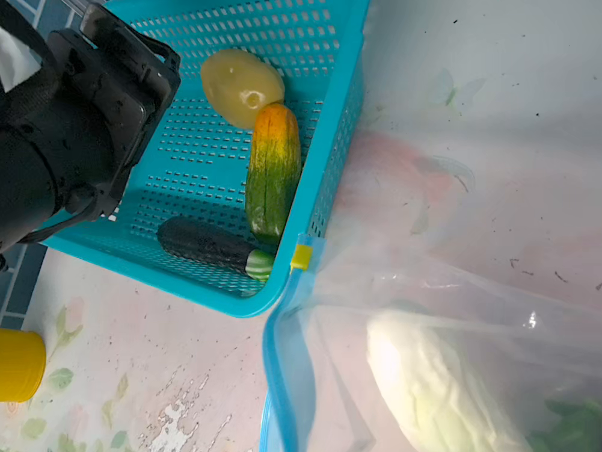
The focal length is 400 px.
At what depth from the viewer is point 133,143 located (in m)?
0.24

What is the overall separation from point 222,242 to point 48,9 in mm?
494

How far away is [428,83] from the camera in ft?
1.27

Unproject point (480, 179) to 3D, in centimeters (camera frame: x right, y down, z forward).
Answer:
(14.3, -3.3, 34.0)

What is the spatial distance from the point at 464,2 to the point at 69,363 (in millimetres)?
581

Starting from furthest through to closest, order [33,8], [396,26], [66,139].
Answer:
[33,8] > [396,26] > [66,139]

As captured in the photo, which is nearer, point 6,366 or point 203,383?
point 203,383

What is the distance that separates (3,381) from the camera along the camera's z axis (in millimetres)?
480

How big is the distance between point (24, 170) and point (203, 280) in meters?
0.15

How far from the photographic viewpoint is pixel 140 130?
0.24 meters

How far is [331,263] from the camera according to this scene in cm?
37.4

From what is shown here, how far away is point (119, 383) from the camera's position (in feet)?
1.48

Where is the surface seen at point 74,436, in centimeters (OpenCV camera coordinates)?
(-27.7, 24.1, 45.9)

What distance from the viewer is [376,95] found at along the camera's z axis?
1.340 feet

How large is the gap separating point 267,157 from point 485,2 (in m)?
0.23

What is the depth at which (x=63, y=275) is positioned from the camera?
1.839 feet

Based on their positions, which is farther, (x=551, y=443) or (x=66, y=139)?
(x=551, y=443)

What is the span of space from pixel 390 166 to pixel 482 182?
0.08 metres

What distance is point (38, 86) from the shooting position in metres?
0.19

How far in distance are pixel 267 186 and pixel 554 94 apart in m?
0.23

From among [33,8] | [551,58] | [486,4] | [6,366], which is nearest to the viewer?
[551,58]

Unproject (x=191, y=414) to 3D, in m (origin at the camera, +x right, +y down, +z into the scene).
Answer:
(-0.112, 0.182, 0.394)

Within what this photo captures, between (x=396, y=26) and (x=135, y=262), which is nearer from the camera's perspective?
(x=135, y=262)
